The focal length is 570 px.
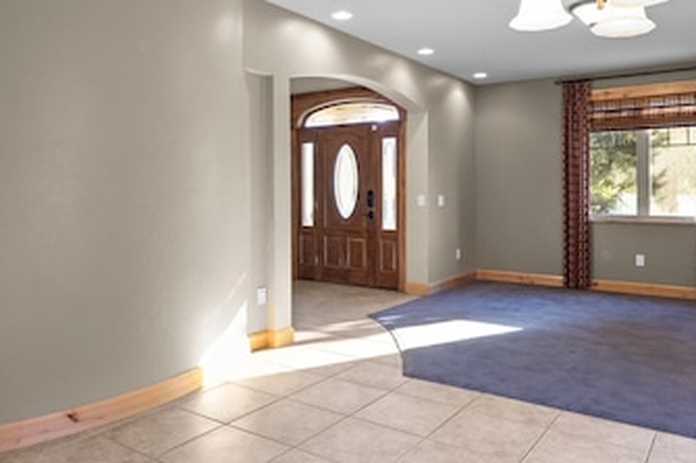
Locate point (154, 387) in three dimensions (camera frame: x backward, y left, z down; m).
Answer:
(-3.44, 1.16, 0.93)

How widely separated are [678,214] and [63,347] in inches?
266

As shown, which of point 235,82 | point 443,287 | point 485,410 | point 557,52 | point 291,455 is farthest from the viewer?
point 443,287

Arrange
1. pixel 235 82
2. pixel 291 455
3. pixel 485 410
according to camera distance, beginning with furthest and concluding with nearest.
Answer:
pixel 235 82 > pixel 485 410 > pixel 291 455

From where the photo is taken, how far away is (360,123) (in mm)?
7413

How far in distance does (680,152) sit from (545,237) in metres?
1.85

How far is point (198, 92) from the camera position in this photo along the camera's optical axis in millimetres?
3657

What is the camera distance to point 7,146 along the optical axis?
2790 mm

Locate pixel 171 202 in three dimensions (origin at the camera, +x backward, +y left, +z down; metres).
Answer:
(-3.50, 1.09, -0.19)

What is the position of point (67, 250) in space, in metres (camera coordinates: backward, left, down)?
(-3.02, 1.50, 0.09)

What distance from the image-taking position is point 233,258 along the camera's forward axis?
4.15m

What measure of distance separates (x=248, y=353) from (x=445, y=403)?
1.64 m

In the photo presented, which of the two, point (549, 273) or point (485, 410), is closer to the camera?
point (485, 410)

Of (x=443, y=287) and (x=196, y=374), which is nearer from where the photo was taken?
(x=196, y=374)

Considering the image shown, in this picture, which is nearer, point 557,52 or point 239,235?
point 239,235

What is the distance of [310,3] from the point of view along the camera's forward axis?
14.8ft

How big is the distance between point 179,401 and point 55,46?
2.16 metres

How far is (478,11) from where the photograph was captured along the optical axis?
15.7 ft

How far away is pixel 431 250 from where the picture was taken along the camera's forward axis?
23.2ft

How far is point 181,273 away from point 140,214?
487mm

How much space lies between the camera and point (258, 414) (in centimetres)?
334

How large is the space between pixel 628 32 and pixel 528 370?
7.90 feet

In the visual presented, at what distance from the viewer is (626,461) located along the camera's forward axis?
9.08 ft
